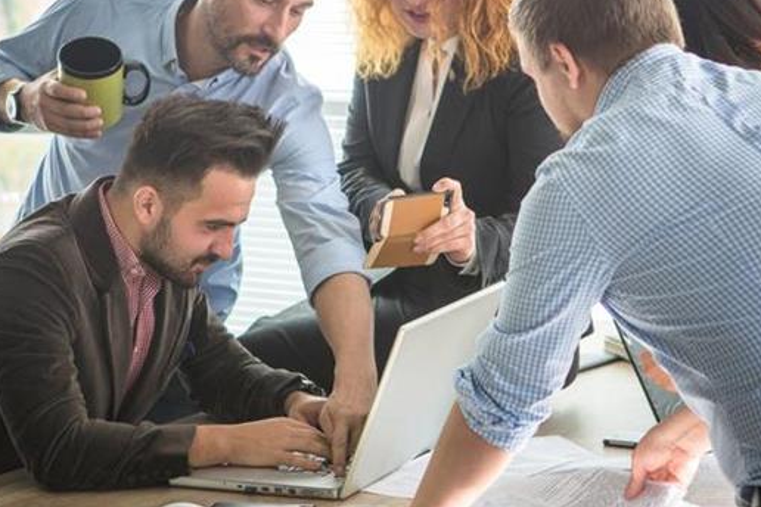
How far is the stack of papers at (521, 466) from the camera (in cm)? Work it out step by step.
Edges: (365, 489), (629, 452)
True size ≈ 39.1 cm
Size in pixels = √((629 − 365)² + (489 − 452)²) = 267 px
Focal length ≈ 1750 px
Distance from the camera = focal length × true size ÷ size in pixels = 1750 × 39.1 ÷ 267 = 256.3 cm
